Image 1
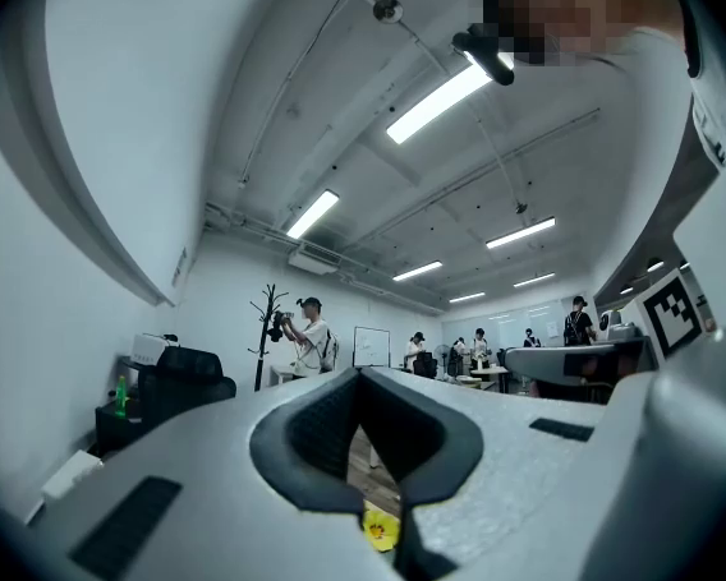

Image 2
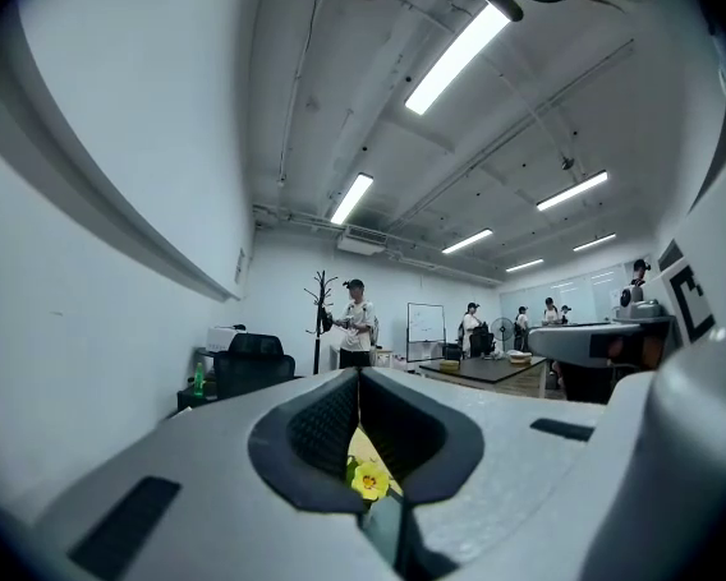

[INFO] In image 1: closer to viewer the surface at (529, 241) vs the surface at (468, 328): the surface at (529, 241)
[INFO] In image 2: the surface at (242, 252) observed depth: 9.6 feet
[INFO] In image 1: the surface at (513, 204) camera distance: 10.3 feet
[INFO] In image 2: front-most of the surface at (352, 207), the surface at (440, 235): the surface at (352, 207)
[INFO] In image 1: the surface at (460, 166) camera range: 7.7 feet
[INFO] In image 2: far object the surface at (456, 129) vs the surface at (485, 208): the surface at (485, 208)
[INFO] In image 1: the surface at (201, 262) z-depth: 9.7 feet
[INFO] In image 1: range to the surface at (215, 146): 5.3 feet
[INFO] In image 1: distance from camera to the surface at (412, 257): 17.5 feet
